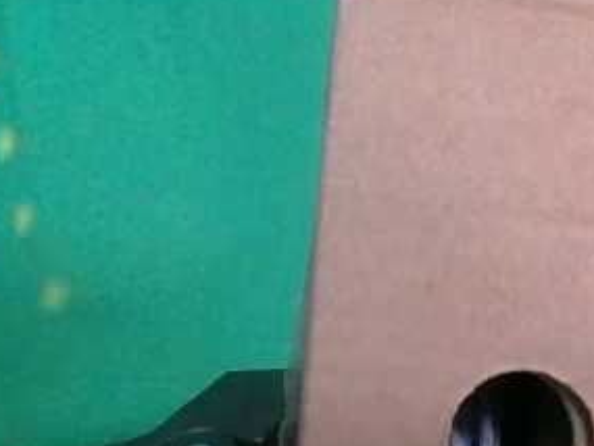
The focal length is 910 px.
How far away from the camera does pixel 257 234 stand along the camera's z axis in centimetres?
59.2

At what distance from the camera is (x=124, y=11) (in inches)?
23.81

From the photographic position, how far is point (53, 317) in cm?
55.8

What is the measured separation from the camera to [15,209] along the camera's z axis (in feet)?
1.86

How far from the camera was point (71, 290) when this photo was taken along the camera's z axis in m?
0.56

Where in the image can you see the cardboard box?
(495, 224)

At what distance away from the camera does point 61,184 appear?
22.66 inches

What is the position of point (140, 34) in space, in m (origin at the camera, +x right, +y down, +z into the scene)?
(-0.095, -0.117, 0.604)

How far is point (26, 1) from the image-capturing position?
593 millimetres

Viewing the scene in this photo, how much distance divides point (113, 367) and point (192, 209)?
0.11m

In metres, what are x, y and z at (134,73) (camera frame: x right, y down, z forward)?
(-0.098, -0.091, 0.597)

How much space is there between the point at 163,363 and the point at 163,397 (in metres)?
0.02

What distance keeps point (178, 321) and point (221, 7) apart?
20.7 centimetres

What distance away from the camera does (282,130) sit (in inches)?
23.88
